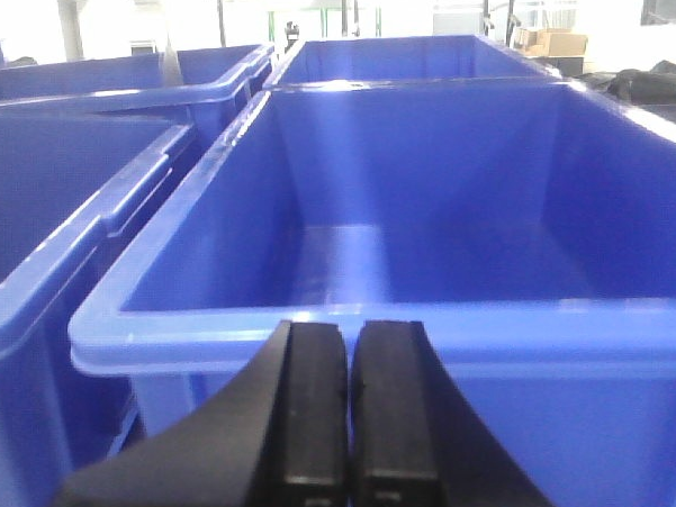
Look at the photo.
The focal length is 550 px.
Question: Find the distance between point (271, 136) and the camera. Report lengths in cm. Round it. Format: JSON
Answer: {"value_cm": 58}

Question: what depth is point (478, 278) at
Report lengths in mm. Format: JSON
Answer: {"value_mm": 561}

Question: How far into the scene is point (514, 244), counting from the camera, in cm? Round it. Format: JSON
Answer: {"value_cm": 62}

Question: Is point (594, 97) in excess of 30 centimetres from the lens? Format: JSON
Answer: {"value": true}

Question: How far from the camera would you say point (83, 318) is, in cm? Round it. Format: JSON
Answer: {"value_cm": 22}

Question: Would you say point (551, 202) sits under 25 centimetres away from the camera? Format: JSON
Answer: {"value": false}

